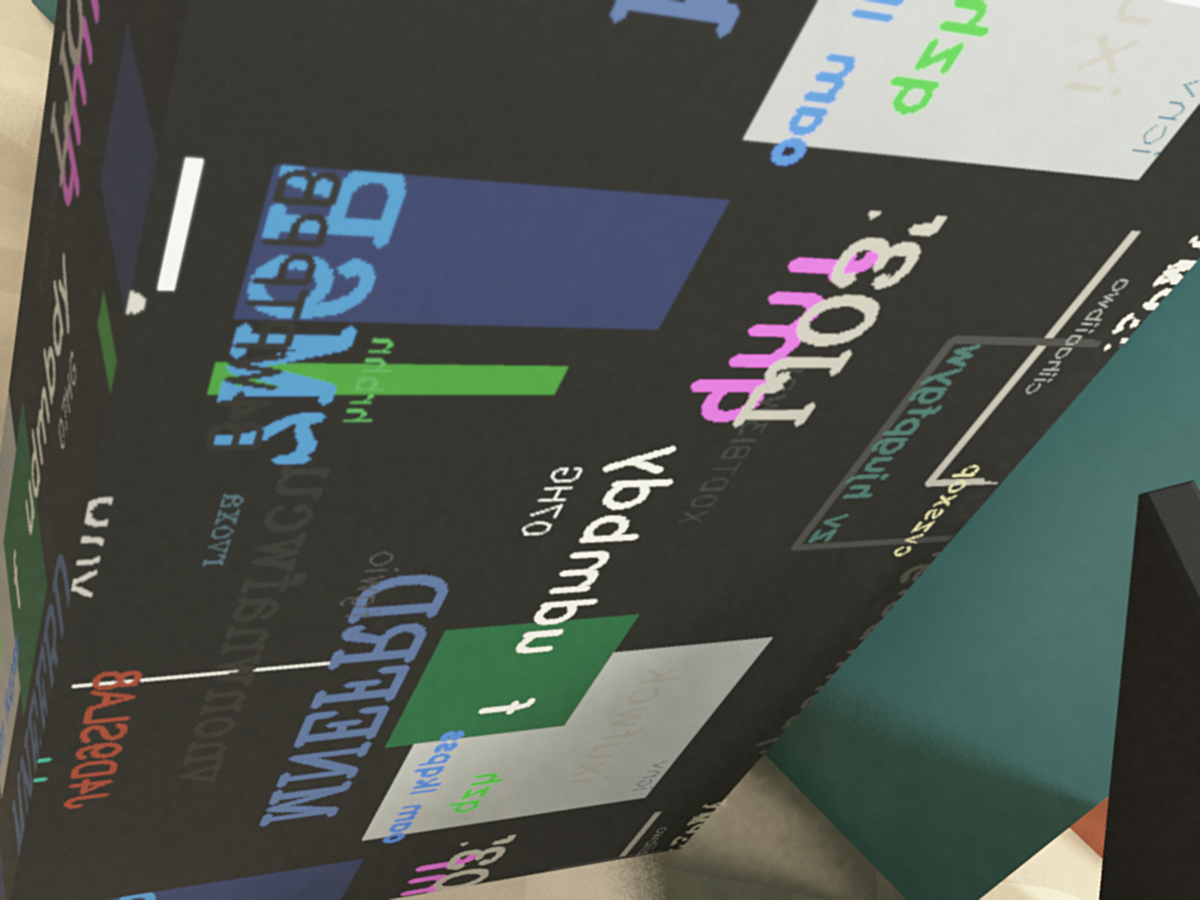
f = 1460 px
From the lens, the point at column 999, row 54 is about 165 mm away.
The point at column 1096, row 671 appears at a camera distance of 298 mm.
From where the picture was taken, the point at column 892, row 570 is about 261 mm away.
